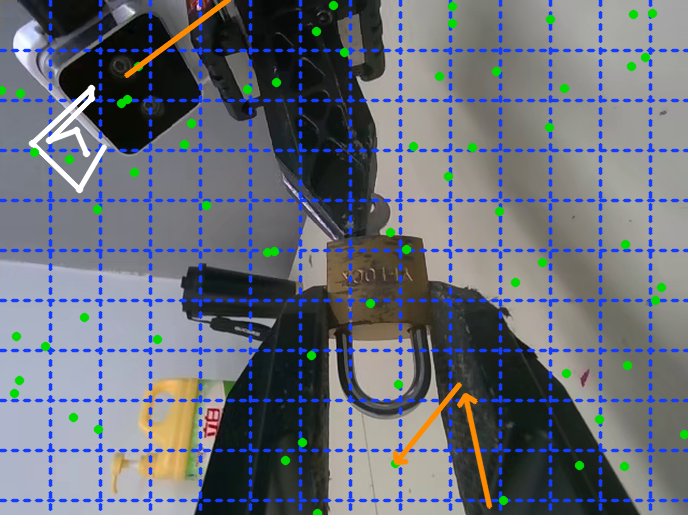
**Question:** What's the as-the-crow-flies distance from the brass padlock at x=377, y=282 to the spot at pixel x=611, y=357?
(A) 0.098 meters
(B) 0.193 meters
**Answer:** (A) 0.098 meters

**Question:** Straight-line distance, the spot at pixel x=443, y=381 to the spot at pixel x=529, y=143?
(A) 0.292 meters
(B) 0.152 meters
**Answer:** (B) 0.152 meters

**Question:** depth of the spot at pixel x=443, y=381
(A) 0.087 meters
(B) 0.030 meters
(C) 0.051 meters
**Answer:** (A) 0.087 meters

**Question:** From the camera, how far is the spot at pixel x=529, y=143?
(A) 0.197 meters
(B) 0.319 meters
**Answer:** (A) 0.197 meters

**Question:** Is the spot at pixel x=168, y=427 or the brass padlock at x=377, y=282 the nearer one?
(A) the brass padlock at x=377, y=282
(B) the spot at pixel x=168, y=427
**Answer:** (A) the brass padlock at x=377, y=282

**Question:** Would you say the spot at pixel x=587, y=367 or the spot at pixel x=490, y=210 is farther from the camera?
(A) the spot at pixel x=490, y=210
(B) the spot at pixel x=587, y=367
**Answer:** (A) the spot at pixel x=490, y=210

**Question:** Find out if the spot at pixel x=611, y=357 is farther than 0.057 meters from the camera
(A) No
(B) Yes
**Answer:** (B) Yes

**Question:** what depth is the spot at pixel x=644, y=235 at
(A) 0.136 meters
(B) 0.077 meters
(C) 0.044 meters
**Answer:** (A) 0.136 meters

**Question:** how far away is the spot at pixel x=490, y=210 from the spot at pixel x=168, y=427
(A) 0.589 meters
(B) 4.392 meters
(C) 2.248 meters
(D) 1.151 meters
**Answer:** (A) 0.589 meters

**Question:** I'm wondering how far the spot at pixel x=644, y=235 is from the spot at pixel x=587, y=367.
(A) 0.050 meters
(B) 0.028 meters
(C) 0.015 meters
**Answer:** (A) 0.050 meters

